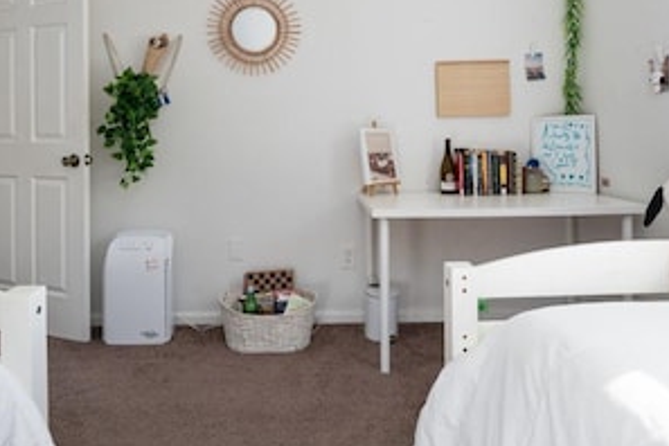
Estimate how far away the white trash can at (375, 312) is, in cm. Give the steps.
Edges: (375, 283), (374, 343)
Real size ≈ 28.4 cm
Size in pixels = √((375 - 374)² + (343 - 283)²) = 60 px
Focal length ≈ 620 px
Depth = focal length × real size / size in pixels = 620 × 28.4 / 60 = 293.5 cm
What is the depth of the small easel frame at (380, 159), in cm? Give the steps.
Edges: (374, 124), (379, 193)
Real size ≈ 35.1 cm
Size in pixels = √((379 - 374)² + (193 - 124)²) = 69 px
Depth = focal length × real size / size in pixels = 620 × 35.1 / 69 = 315.4 cm
